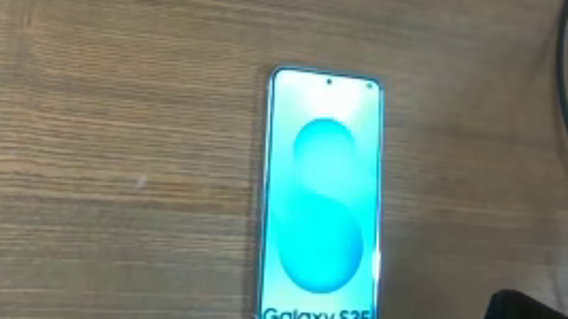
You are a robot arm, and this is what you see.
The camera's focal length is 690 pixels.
Question: pixel (x=428, y=1) or pixel (x=294, y=313) nearer to camera
Answer: Pixel (x=294, y=313)

Question: Check whether the distance from the camera to pixel (x=403, y=224) exceeds 200 millimetres. True or false?
Answer: True

Question: camera to pixel (x=262, y=77) distance pls
[millimeters]
Answer: 387 millimetres

Question: dist pixel (x=403, y=224) to pixel (x=394, y=158)? [millimeters]
Answer: 38 millimetres

Question: distance pixel (x=262, y=77) and pixel (x=428, y=1)
[millimeters]
Answer: 125 millimetres

